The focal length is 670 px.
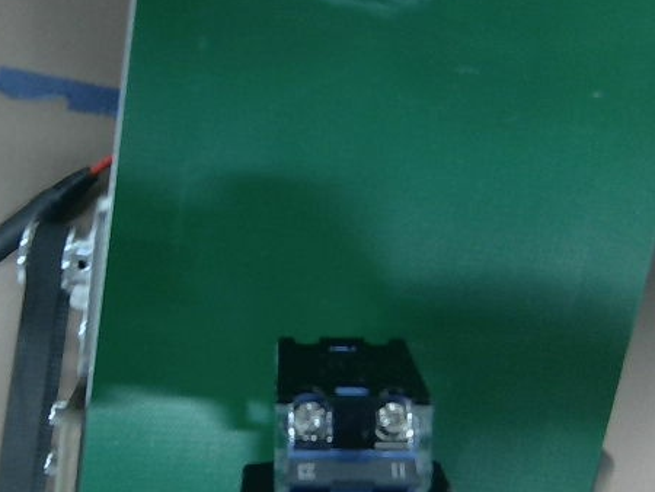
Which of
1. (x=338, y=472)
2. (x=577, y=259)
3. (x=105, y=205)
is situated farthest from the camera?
(x=577, y=259)

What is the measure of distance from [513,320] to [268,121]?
0.286 feet

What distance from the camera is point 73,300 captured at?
0.193 metres

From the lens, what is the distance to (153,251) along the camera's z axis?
0.170 meters

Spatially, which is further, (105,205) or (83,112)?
(83,112)

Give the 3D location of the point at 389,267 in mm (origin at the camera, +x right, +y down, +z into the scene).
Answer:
(17, 6, 182)

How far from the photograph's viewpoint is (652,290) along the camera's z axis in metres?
0.285

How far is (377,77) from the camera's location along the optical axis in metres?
0.173

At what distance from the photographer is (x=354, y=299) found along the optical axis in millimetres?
182

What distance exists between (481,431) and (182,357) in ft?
0.287

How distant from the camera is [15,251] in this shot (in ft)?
0.764

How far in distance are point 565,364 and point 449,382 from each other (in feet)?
0.113

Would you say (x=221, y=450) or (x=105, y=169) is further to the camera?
(x=105, y=169)

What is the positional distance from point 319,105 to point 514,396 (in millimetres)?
99

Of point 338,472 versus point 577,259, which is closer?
point 338,472

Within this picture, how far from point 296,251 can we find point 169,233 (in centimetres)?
3.3

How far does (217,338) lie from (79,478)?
0.176ft

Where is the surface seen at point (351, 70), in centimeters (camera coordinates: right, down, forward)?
(0.6, -4.4, 17.2)

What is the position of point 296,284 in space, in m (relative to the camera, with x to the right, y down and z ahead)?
(-0.008, 0.010, 0.178)

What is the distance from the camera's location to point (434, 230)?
0.599 feet

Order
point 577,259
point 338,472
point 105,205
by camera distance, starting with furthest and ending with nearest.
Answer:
point 577,259 → point 105,205 → point 338,472

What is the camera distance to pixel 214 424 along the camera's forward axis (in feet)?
0.593

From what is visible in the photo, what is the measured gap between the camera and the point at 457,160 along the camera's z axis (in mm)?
181
